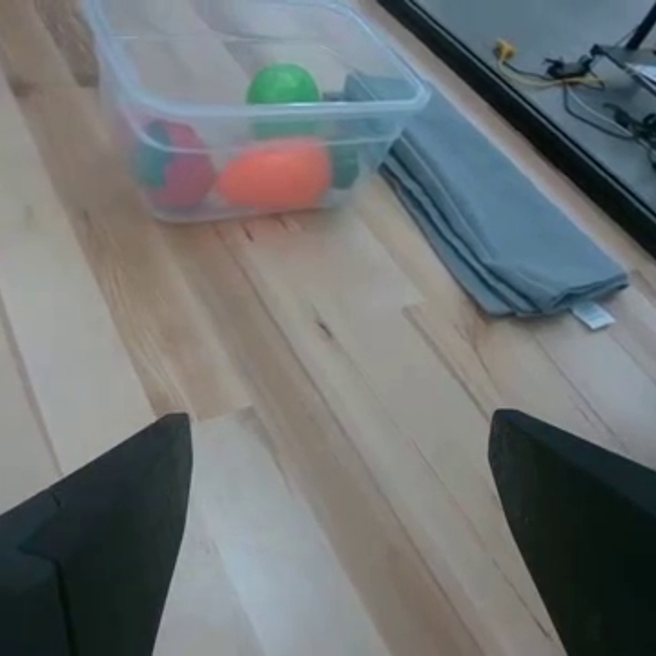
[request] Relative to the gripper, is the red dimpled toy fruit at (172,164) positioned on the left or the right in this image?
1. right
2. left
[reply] 2.
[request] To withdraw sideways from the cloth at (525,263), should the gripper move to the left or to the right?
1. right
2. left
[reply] 2.
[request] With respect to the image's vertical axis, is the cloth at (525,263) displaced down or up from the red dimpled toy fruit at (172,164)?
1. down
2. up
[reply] 1.
